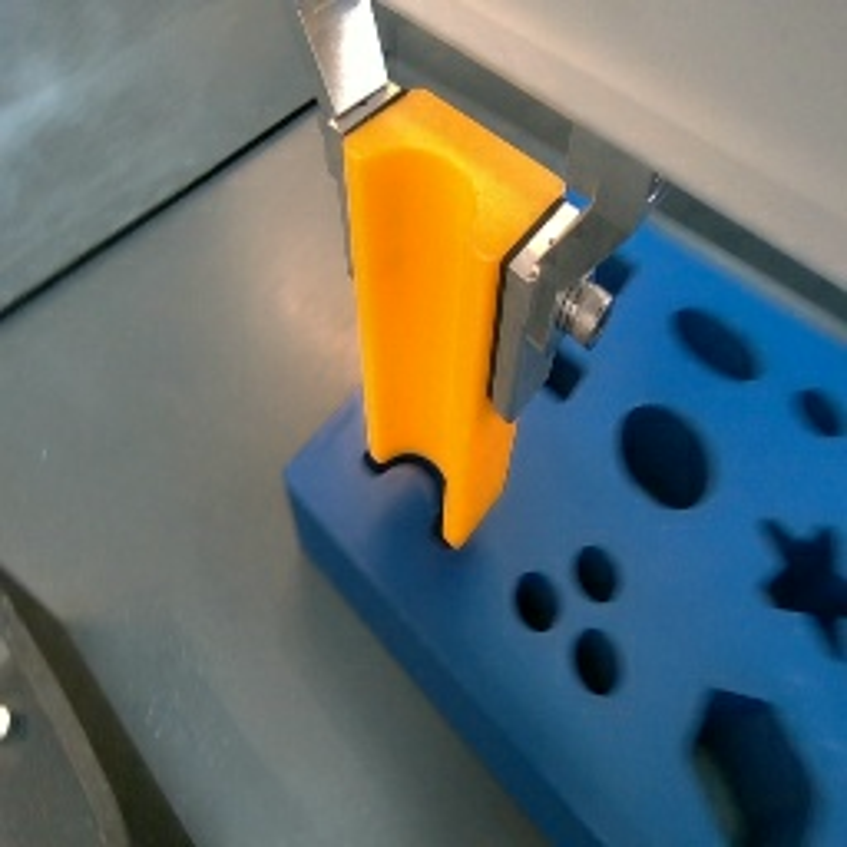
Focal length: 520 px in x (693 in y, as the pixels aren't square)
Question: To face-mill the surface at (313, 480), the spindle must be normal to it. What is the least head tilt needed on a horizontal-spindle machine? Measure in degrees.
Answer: 90 deg

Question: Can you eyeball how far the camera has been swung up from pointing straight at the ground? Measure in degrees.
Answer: 37 deg

